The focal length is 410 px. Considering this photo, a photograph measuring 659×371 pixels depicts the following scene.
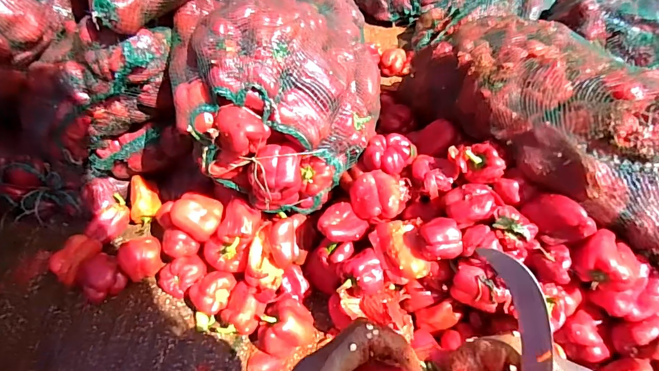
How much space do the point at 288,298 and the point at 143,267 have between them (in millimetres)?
330

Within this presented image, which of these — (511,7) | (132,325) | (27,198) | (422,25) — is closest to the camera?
(132,325)

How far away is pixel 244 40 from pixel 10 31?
0.492m

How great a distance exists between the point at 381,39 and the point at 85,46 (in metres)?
1.176

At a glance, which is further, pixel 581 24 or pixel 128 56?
pixel 581 24

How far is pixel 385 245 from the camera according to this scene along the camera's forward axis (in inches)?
28.22

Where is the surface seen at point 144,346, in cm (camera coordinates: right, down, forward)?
(-36.8, 31.9, 80.0)

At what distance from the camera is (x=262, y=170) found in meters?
0.725

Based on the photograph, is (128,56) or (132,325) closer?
(128,56)

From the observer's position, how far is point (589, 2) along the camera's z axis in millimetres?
1103

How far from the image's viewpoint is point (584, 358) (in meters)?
0.666

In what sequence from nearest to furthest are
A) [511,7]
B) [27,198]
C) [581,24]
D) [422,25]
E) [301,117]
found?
[301,117], [27,198], [581,24], [511,7], [422,25]

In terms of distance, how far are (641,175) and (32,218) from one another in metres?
1.283

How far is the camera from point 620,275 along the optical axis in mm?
600

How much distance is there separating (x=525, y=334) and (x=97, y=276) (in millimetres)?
841

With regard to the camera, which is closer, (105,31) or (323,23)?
(105,31)

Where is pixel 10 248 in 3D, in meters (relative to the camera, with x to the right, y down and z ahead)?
(-0.785, 0.156, 0.975)

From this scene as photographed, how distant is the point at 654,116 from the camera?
0.615 m

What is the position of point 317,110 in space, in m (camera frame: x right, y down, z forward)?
(-0.021, -0.130, 0.701)

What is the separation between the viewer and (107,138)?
0.919 m

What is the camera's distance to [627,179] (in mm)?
624

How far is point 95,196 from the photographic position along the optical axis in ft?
3.287

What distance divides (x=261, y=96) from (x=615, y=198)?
557 mm
